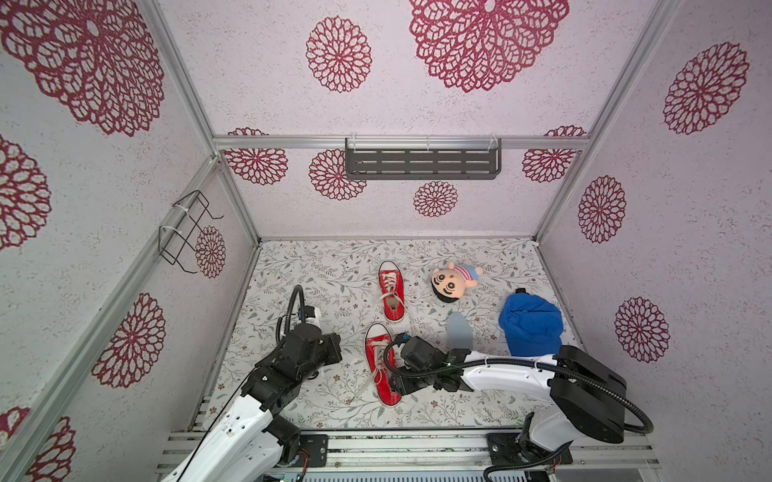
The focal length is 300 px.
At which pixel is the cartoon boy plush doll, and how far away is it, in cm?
(449, 283), 98.7 cm
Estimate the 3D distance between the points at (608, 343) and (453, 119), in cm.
82.9
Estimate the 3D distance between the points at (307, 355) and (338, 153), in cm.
68.5
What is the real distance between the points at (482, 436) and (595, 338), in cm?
50.4
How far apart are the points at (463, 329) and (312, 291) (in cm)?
53.8
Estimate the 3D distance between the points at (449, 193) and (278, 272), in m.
0.709
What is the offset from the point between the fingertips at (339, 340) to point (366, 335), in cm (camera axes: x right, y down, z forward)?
6.3, 1.9, 12.9
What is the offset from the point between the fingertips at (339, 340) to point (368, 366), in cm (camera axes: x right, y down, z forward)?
7.1, 10.0, 8.5
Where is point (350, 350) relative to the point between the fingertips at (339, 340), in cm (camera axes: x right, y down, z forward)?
1.3, 6.6, 13.7
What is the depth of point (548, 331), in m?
0.940
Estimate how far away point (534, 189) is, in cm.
111.7
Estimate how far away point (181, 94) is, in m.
0.816
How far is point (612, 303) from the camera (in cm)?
89.3
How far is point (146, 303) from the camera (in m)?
0.710
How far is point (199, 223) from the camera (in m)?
0.835
